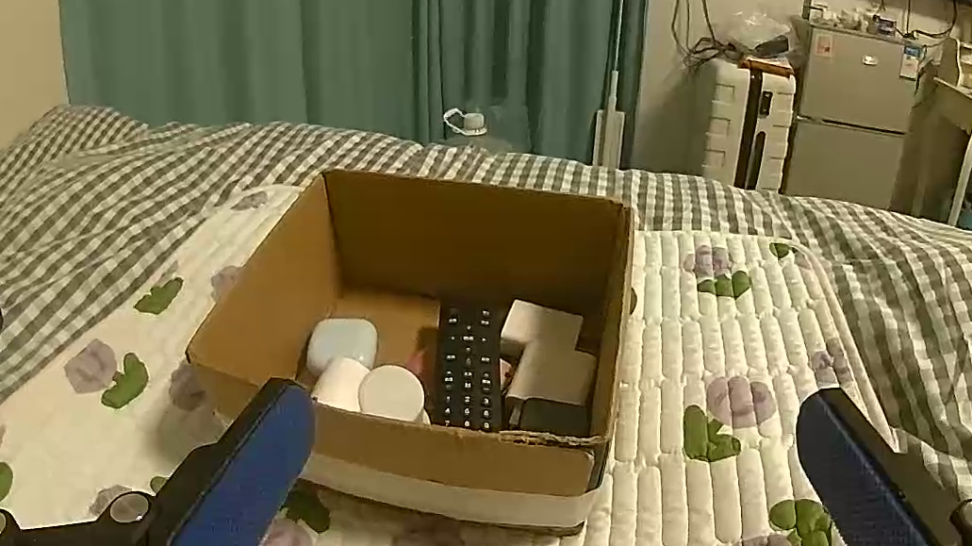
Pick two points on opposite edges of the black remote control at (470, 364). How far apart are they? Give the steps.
Real span ≈ 4.2 cm
Opposite edges: (434, 362), (500, 367)
Apparent span = sqrt((500 - 434)^2 + (367 - 362)^2) = 66 px
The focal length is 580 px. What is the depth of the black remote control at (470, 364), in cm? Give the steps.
Depth = focal length * real span / apparent span = 580 * 4.2 / 66 = 36.9 cm
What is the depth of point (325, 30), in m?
1.59
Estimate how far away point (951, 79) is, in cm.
169.4
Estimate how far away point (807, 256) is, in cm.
46.8
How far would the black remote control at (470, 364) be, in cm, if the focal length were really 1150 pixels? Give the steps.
Depth = focal length * real span / apparent span = 1150 * 4.2 / 66 = 73.2 cm
